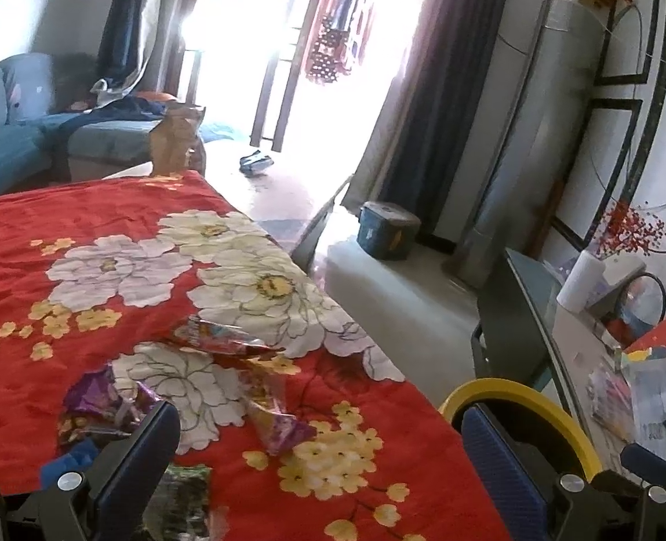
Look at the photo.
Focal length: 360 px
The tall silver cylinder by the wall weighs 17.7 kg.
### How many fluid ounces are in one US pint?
16 US fluid ounces

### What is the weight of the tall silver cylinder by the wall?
The tall silver cylinder weighs 17.7 kg.

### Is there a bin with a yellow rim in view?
Yes, there is a bin with a yellow rim on the right.

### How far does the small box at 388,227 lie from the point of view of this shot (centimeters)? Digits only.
184.6

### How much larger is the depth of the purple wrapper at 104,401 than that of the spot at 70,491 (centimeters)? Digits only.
13.2

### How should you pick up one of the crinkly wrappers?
Pinch a raised fold gently.

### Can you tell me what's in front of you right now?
I see a room with a red flowered cover strewn with shiny wrappers, a yellow-rimmed bin, a cluttered table, a tall silver cylinder, a blue sofa and a bright doorway.

